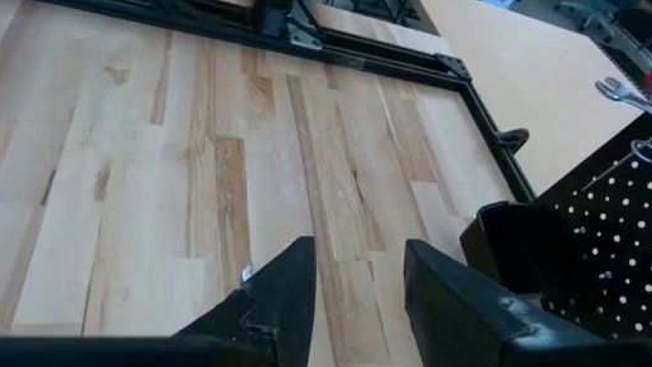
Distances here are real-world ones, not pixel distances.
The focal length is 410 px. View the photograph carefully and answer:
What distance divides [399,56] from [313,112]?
0.25 meters

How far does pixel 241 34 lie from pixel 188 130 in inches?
7.85

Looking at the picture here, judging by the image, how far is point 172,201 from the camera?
39.5 cm

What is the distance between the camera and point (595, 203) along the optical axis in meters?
0.41

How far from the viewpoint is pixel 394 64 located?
68.2 centimetres

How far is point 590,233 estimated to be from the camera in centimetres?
41.1

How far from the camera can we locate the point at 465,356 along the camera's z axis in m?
0.07

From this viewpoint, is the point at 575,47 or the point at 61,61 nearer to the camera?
the point at 61,61

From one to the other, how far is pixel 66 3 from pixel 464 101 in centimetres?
61.8

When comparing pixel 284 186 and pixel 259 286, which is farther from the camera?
pixel 284 186

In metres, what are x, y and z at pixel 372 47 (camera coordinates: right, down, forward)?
(0.079, -0.231, 0.694)

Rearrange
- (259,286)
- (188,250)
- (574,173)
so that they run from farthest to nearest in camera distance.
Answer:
(574,173), (188,250), (259,286)

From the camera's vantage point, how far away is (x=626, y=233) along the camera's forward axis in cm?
38.0

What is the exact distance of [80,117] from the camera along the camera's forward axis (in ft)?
1.36

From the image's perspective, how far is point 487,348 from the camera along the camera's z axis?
0.06 m

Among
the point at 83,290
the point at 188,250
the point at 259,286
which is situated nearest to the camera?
the point at 259,286

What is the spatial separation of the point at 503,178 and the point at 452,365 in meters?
0.60

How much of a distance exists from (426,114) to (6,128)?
543 millimetres

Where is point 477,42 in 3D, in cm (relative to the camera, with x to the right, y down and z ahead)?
(35.4, -33.1, 95.7)

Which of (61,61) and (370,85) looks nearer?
(61,61)

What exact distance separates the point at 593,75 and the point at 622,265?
927 mm

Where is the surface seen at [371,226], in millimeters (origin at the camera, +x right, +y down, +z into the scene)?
(52, 49, 469)

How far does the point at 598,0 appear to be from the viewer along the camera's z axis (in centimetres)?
388.9
